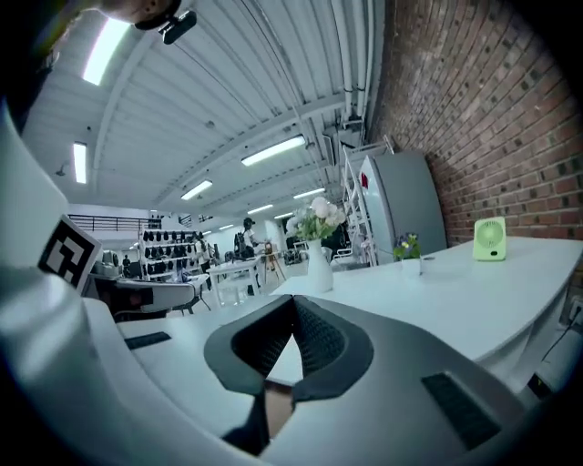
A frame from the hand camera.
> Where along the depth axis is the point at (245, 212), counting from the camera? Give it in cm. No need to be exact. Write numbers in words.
Four hundred seventeen centimetres
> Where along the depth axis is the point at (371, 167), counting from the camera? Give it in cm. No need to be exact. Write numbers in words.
One hundred centimetres
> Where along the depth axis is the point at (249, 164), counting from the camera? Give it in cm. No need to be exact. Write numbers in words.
Two hundred thirty-nine centimetres
